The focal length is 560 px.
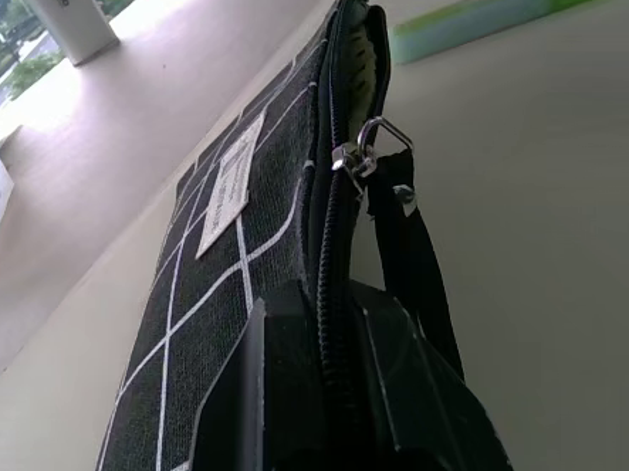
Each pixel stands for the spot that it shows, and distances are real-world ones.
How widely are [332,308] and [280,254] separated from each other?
0.139 ft

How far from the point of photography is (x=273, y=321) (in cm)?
7.6

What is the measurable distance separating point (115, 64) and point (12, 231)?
27.4 cm

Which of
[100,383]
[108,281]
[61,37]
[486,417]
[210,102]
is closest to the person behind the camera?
[486,417]

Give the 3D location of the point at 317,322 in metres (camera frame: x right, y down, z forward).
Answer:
(0.000, 0.012, 0.078)

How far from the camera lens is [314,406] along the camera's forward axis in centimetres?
6.4

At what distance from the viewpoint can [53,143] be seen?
1.462ft

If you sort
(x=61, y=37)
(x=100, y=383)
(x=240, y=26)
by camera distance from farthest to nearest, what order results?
1. (x=61, y=37)
2. (x=240, y=26)
3. (x=100, y=383)

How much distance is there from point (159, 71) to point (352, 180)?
0.407 m

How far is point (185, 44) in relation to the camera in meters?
0.503

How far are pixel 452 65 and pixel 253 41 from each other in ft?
0.645

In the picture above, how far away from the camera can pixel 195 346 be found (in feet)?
0.447

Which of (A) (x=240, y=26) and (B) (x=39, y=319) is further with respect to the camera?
(A) (x=240, y=26)

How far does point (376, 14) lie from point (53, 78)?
1.900 ft

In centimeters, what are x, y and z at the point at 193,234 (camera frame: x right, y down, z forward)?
(-3.9, 0.0, 17.8)

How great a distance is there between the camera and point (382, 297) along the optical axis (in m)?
0.081

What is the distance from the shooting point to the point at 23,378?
220 mm

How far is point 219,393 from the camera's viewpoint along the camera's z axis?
68mm

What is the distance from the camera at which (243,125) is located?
0.198 meters

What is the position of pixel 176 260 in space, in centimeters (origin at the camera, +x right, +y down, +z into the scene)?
(-4.5, 0.8, 17.8)

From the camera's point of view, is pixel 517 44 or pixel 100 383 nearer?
pixel 100 383

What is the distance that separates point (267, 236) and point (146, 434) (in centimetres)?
5.8

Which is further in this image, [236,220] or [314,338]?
[236,220]
